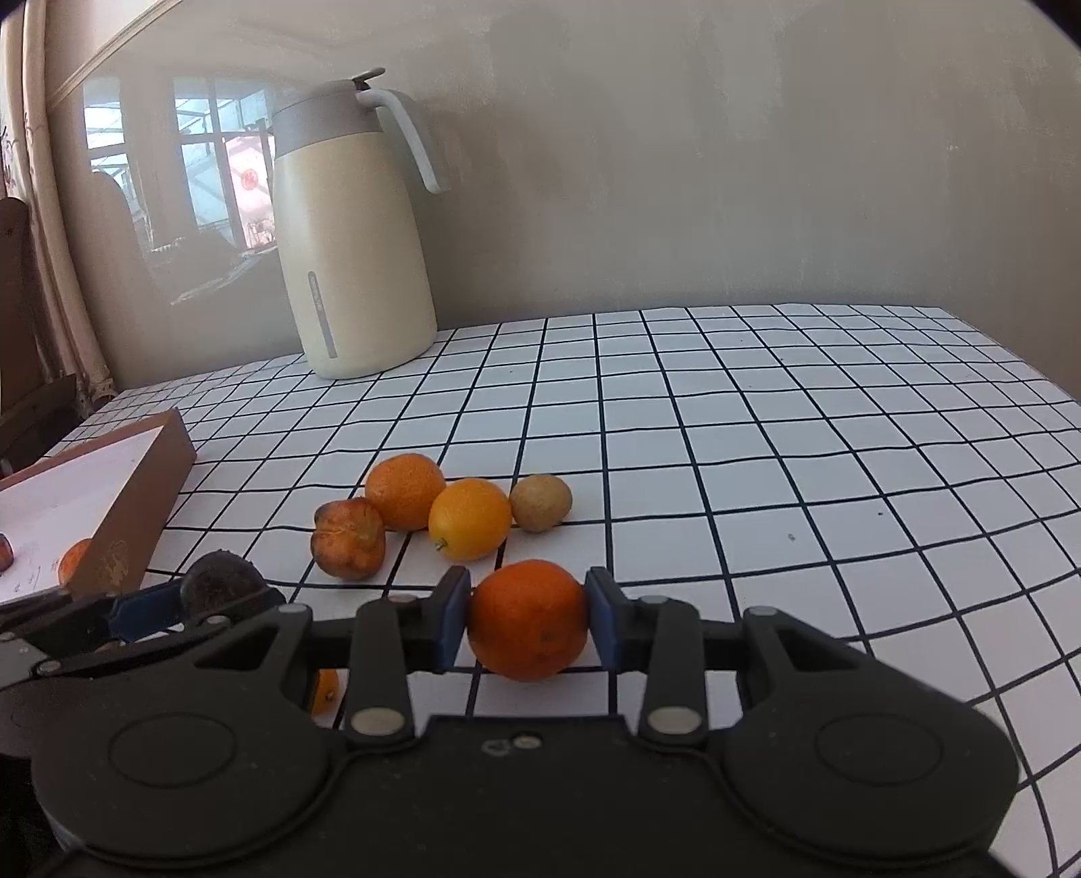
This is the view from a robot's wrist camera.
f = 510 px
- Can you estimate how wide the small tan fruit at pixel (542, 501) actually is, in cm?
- roughly 2.7cm
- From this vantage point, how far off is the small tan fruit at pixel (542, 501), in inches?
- Its depth is about 8.5in.
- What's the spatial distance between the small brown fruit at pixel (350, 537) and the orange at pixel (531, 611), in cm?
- Somewhere around 11.3cm.
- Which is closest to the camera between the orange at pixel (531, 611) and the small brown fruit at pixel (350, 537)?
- It's the orange.
